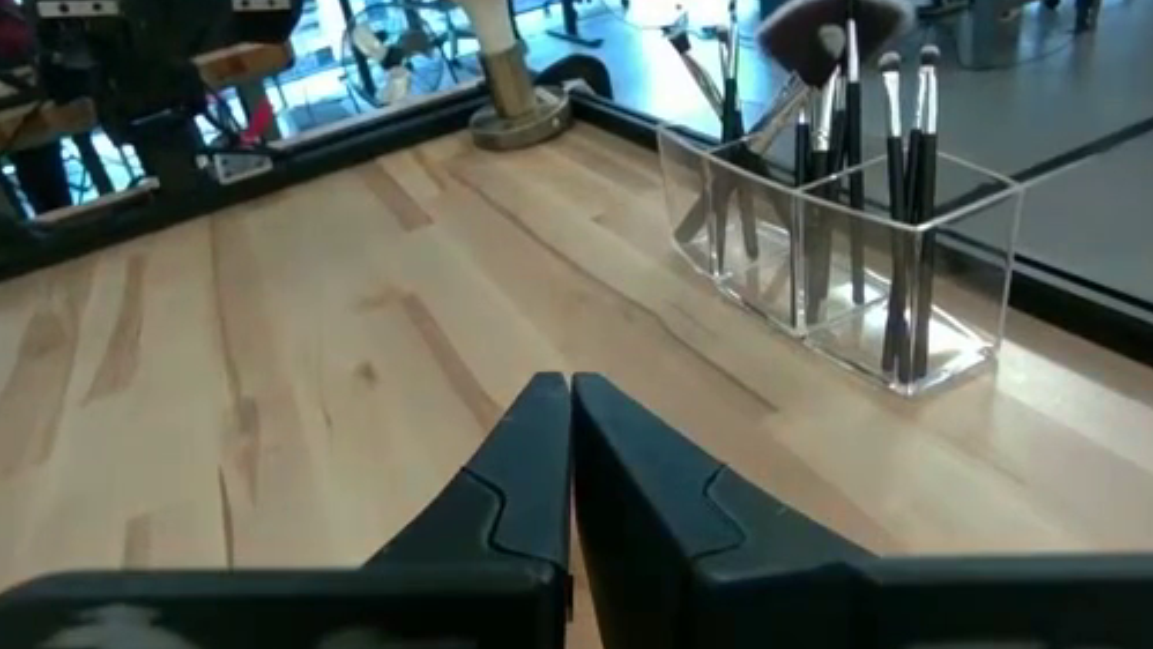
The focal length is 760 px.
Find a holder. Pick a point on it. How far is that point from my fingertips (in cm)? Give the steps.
Where the fingertips would meet: at (581, 411), depth ≈ 10.9 cm
Holder: at (874, 287), depth ≈ 33.4 cm
Ahead = object depth - fingertip depth = 33.4 - 10.9 = 22.5 cm
Right of the fingertips ≈ 15.3 cm
Down from the fingertips ≈ -1.7 cm
Total distance = √(ahead² + right² + down²) = √(22.5² + 15.3² + (-1.7)²) = 27.3 cm
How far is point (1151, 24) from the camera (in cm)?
290.6
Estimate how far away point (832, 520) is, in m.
0.27
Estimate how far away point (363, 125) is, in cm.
77.4
